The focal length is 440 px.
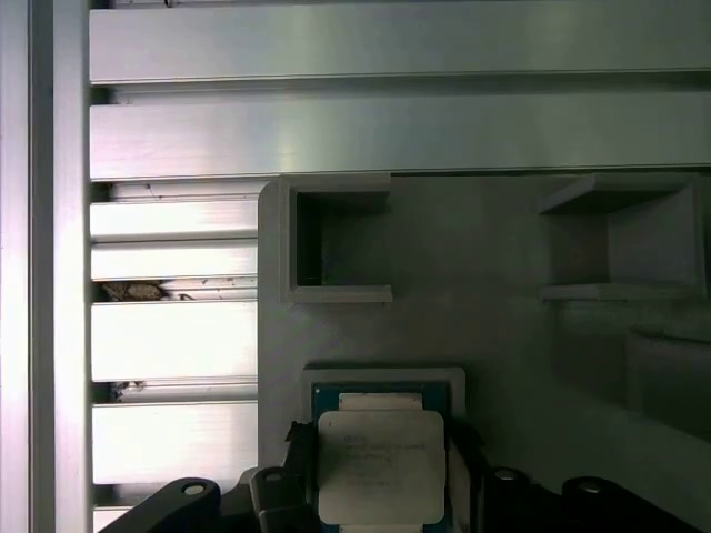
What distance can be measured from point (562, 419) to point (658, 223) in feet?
0.258

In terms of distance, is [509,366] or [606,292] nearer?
[606,292]

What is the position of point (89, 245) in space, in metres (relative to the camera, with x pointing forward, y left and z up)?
(0.175, 0.107, 0.010)

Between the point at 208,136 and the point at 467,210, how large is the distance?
0.107 m

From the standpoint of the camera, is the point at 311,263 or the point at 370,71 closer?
the point at 311,263

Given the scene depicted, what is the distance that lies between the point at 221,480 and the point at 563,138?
0.192m

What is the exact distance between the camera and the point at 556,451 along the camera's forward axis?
0.166m

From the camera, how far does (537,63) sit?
0.582 ft

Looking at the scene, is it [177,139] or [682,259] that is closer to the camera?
[682,259]

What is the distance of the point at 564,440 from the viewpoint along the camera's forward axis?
0.166 metres

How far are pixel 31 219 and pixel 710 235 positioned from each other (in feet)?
0.877

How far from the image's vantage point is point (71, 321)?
173 mm

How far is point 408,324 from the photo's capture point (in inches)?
6.57

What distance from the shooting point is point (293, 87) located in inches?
6.97

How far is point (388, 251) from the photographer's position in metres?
0.168

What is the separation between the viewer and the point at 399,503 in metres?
0.142

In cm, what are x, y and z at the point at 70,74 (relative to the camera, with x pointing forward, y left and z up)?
(17.7, 11.6, 8.0)

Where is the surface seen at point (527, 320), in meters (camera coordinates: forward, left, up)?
(0.167, -0.066, -0.018)

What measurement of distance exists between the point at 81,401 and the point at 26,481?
0.120ft

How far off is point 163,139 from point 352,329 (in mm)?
107

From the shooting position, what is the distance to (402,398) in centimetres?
14.8
